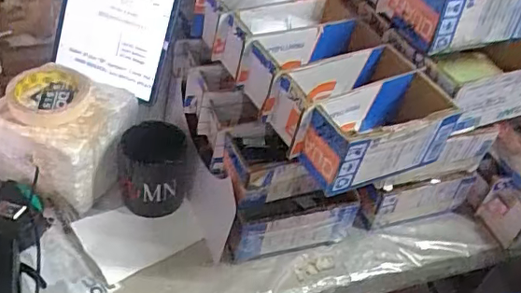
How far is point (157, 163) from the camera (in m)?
0.653
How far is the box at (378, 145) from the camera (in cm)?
56.4
